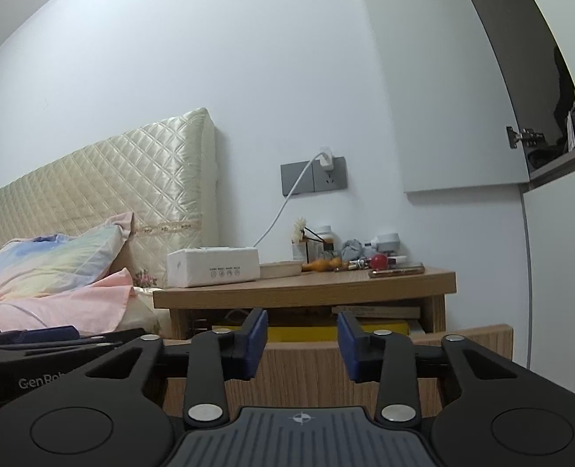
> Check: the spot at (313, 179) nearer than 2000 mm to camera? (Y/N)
Y
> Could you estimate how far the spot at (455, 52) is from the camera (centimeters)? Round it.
approx. 73 cm
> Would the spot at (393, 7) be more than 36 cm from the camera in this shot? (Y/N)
Y
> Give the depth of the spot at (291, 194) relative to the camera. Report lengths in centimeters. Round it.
approx. 86 cm
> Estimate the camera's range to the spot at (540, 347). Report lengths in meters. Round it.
approx. 0.60 m
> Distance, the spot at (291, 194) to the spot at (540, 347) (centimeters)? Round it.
approx. 77 cm
